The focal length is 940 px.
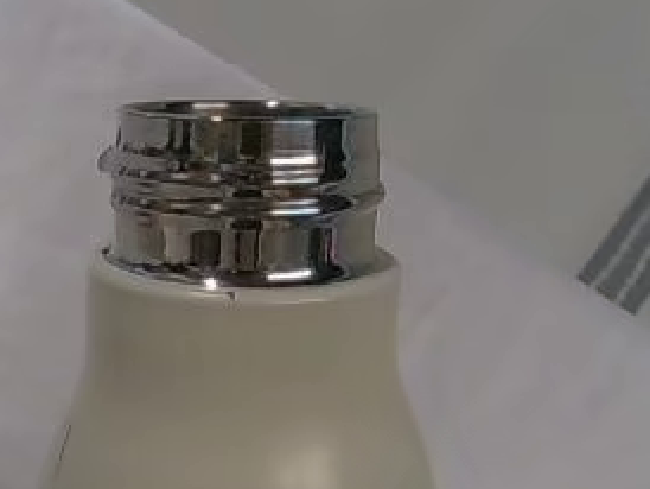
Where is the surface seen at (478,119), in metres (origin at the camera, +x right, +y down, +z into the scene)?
(0.122, -0.099, 0.799)

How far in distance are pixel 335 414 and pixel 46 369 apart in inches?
18.11

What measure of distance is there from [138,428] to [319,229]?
0.124 ft

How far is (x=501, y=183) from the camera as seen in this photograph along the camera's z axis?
2.586ft

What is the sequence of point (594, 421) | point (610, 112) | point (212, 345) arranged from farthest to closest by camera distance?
1. point (610, 112)
2. point (594, 421)
3. point (212, 345)

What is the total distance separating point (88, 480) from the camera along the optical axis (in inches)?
5.22

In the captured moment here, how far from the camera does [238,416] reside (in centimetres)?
12.7

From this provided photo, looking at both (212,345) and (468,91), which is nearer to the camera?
(212,345)

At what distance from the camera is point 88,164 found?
22.25 inches

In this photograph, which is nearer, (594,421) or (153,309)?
(153,309)

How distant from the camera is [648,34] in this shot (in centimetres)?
78.6

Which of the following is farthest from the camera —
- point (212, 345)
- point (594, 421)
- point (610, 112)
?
point (610, 112)

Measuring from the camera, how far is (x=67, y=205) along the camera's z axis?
563 mm

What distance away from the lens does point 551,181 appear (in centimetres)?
78.3

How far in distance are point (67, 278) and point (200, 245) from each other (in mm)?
456

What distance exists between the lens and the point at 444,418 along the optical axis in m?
0.533

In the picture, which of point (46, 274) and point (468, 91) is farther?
point (468, 91)

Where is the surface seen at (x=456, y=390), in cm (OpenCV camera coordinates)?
(7.3, 8.2, 53.4)

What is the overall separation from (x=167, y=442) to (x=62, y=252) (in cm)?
45.6

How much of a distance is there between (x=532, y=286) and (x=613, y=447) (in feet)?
0.321

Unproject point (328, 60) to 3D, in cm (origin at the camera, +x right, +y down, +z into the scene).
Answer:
(0.1, -15.4, 82.1)

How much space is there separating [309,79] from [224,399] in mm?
712

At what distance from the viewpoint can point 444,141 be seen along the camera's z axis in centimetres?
80.0
